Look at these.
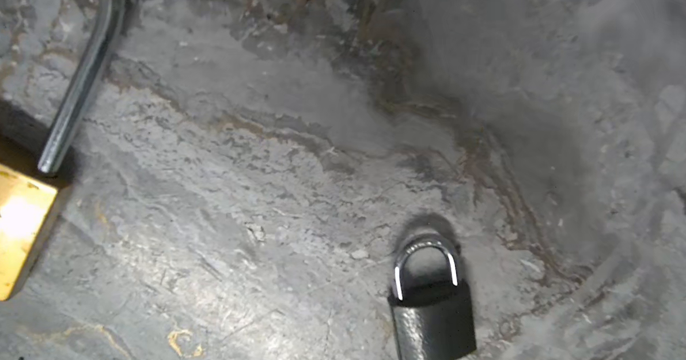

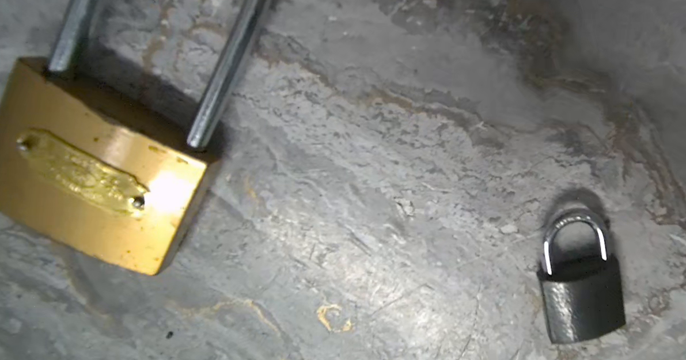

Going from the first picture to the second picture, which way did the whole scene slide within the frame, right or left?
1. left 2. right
2
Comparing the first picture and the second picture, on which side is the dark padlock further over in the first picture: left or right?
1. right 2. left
2
